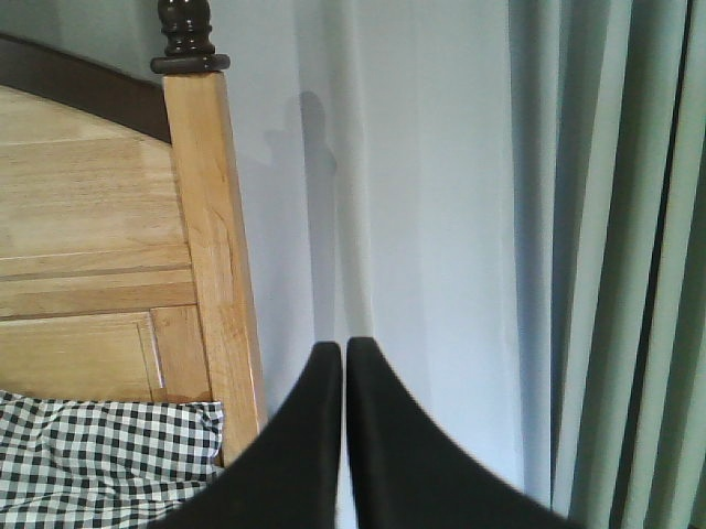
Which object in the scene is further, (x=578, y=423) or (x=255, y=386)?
(x=578, y=423)

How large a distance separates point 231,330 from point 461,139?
16.51 inches

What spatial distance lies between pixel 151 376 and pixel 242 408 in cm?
13.4

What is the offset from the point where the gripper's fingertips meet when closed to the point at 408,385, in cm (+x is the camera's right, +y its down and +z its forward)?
(10.6, 19.8, 75.0)

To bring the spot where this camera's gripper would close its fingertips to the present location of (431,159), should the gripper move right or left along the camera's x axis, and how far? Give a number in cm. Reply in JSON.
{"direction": "right", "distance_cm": 13.2}

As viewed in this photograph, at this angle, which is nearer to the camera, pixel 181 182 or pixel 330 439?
pixel 330 439

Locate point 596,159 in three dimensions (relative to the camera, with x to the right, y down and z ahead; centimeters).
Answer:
(39.6, -12.8, 86.0)

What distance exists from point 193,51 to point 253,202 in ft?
0.837

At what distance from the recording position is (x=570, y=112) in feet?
2.851

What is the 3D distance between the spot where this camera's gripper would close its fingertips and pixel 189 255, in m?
0.625

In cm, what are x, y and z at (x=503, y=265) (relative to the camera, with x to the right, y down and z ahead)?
(24.2, 3.6, 82.1)

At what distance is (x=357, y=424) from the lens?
3.81 inches

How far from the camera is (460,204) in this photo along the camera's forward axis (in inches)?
31.92

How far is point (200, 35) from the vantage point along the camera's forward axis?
0.636 meters

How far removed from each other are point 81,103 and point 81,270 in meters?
0.215

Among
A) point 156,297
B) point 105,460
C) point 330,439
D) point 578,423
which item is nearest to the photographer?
point 330,439

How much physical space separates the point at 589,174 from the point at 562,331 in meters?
0.282

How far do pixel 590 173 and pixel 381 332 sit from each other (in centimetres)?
41.4

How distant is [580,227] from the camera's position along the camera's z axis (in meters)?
0.891

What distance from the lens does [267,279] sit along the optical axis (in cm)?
85.6

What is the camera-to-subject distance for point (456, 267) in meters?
0.833

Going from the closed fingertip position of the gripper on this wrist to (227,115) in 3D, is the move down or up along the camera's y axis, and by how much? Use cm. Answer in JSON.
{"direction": "up", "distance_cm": 18.9}

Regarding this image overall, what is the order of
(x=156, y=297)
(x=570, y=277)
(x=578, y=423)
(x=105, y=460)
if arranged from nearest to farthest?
(x=105, y=460), (x=156, y=297), (x=570, y=277), (x=578, y=423)

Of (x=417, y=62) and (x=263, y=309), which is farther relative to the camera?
(x=263, y=309)

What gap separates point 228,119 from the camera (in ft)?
2.282

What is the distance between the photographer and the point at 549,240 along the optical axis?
35.00 inches

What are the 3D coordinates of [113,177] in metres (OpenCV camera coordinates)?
(-0.285, -0.079, 0.687)
